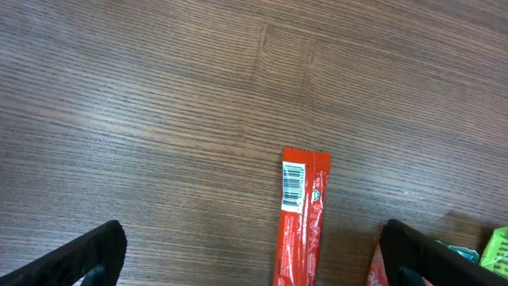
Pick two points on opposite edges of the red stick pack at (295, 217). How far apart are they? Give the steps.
Physical span ≈ 3.0 cm
Edges: (280, 216), (322, 220)
Span in the image = √((322 − 280)² + (220 − 216)²) = 42 px
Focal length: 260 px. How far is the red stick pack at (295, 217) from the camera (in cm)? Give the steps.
Distance = focal length × physical span / span in the image = 260 × 3.0 / 42 = 18.6 cm
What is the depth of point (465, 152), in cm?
20.4
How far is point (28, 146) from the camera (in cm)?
15.2
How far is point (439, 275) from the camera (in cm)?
6.7
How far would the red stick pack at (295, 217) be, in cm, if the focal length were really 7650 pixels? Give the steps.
Distance = focal length × physical span / span in the image = 7650 × 3.0 / 42 = 546.4 cm
